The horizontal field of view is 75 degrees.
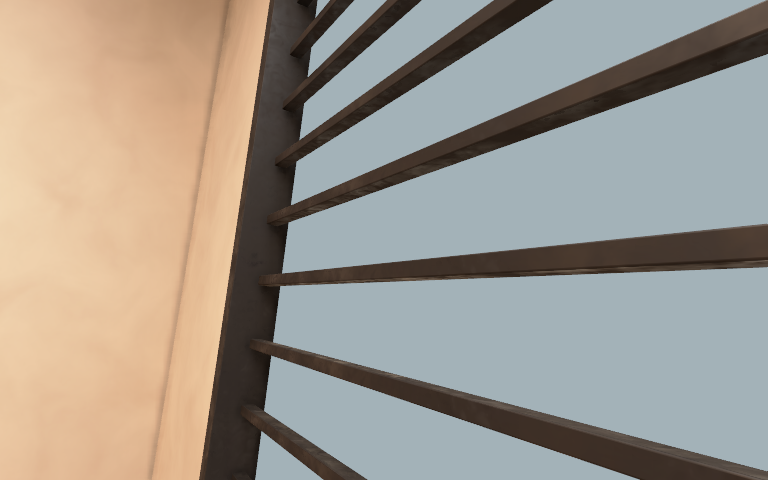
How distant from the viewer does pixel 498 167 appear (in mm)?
583

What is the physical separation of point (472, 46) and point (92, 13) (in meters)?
2.57

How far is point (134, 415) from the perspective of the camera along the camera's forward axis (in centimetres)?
239.6

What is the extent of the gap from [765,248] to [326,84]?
3.221ft

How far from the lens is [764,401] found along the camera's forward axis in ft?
1.06

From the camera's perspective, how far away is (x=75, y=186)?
2.36 m

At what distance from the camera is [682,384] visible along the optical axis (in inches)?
14.49

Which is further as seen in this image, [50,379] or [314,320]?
[50,379]

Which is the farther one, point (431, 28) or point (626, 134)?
point (431, 28)

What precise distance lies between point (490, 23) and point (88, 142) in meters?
2.42

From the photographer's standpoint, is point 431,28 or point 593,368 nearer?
point 593,368

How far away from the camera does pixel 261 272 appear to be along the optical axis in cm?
115.6

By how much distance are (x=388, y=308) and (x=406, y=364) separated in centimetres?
9.6

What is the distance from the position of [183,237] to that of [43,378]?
874 mm

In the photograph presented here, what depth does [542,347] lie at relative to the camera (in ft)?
1.59

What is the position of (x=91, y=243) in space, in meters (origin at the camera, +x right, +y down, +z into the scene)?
(-1.396, 0.017, 2.370)

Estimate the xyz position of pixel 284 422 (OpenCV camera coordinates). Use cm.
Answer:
(-20.3, 37.3, 101.4)

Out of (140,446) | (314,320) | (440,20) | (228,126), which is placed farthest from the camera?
(140,446)

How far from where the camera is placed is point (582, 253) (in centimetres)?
40.0

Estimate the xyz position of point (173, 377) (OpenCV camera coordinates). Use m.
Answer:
(-1.000, 0.653, 2.360)

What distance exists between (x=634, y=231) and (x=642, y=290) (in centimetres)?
5.1

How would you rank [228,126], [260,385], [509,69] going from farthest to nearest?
[228,126]
[260,385]
[509,69]

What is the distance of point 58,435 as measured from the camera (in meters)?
2.23
